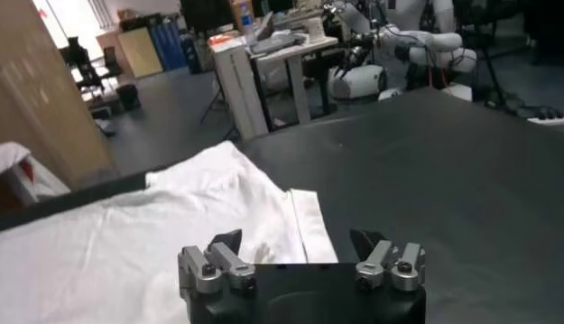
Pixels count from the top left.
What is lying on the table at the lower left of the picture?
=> A white piece of fabric
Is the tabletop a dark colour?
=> Yes, the tabletop is dark.
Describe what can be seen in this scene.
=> A white piece of fabric lies on a dark table, with a black and grey gripper at the bottom edge of the view. Behind the table is a cluttered room with a desk, office chairs and white robotic equipment. Light comes in from a window at the upper left.
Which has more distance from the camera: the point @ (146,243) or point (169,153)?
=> That would be point (169,153).
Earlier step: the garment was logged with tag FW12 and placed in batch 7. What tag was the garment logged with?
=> The garment was logged with tag FW12.
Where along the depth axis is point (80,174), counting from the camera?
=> The depth is 225 cm.
